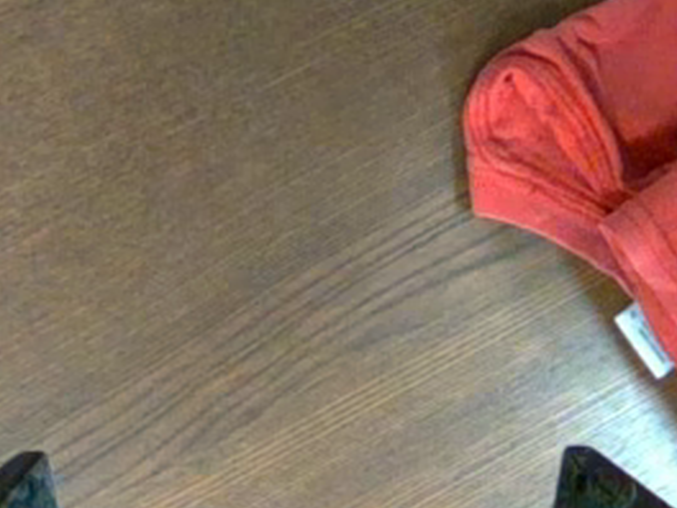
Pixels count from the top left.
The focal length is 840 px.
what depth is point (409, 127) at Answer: 31 centimeters
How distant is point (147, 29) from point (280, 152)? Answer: 6 centimeters
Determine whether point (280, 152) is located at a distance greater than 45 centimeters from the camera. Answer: no
